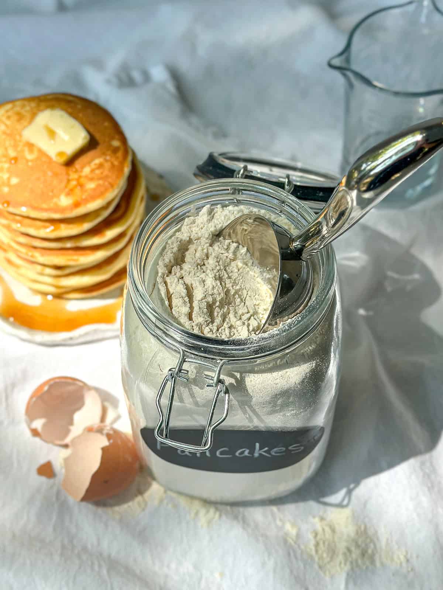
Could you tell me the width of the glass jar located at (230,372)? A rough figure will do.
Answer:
11 centimeters
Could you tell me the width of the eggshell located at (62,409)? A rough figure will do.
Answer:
5 centimeters
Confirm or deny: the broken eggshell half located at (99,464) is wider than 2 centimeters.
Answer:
Yes
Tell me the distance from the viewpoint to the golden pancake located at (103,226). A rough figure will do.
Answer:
63 centimeters
